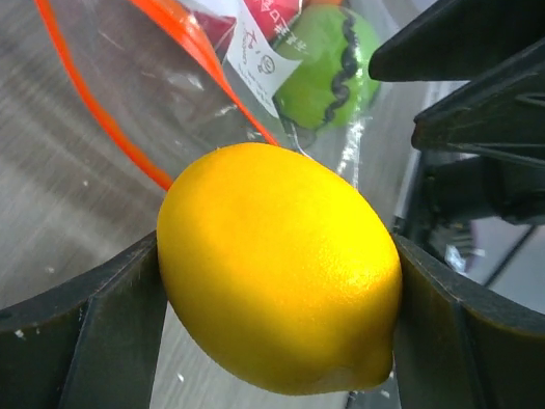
[request] The surface at (404, 53) and the lemon at (281, 267): which is further from the camera? Answer in JSON.
[reply] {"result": "surface at (404, 53)"}
[request] Who's farther from the camera here, the surface at (445, 355) or the surface at (47, 213)? Answer in JSON.
[reply] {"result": "surface at (47, 213)"}
[request] What is the direct line distance between the lemon at (281, 267) and the surface at (47, 213)? [cm] Round it. Answer in JSON.
[reply] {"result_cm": 14}
[request] The surface at (499, 233) is how far from the camera? [cm] Round it. Answer in JSON.
[reply] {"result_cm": 53}
